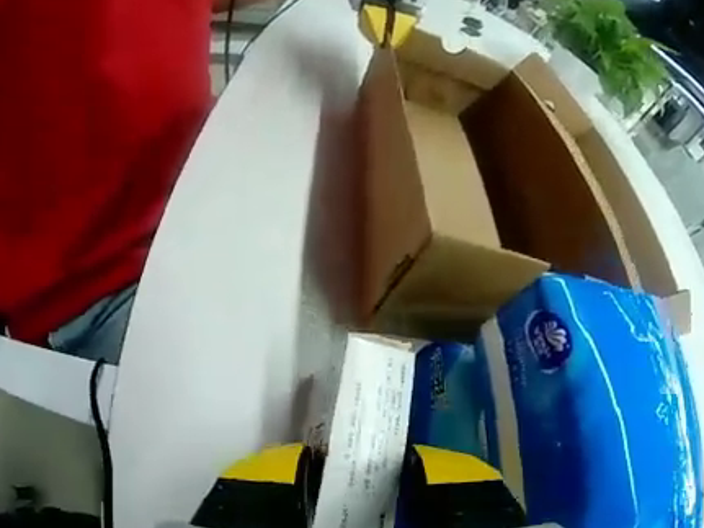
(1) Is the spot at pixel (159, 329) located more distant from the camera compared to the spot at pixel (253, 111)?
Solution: No
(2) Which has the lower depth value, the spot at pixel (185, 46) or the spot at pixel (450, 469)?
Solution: The spot at pixel (450, 469)
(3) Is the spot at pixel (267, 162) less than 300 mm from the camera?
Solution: Yes
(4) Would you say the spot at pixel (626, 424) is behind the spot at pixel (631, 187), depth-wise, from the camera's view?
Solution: No
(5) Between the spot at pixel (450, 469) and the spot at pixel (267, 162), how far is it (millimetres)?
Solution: 227 mm
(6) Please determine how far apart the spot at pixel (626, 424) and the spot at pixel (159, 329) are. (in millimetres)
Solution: 202 mm
